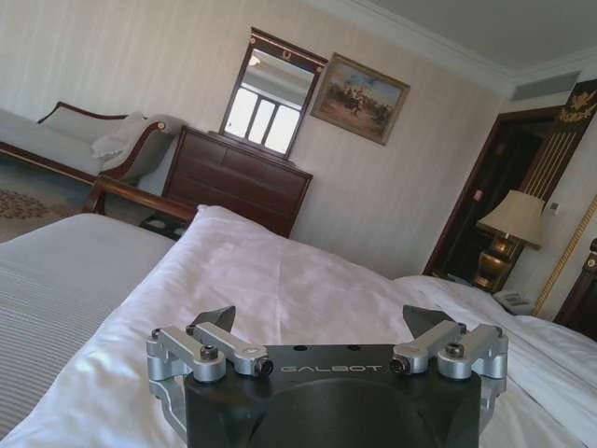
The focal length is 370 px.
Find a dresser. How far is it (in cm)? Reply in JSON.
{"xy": [216, 170], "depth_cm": 304.3}
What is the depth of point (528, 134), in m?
3.382
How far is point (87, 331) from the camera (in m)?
0.843
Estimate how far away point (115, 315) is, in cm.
73.0
